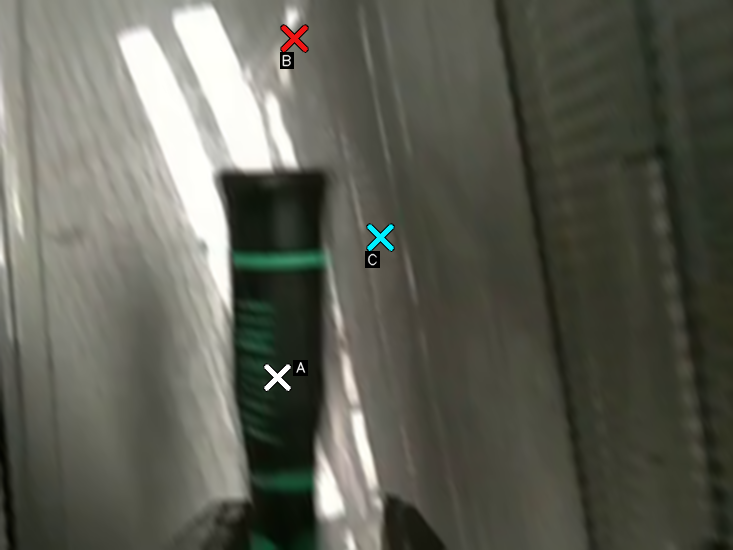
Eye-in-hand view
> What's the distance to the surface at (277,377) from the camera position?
approximately 0.133 meters
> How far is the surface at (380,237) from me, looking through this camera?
approximately 0.261 meters
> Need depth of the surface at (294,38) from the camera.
approximately 0.258 meters
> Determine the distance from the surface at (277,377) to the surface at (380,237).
approximately 0.132 meters
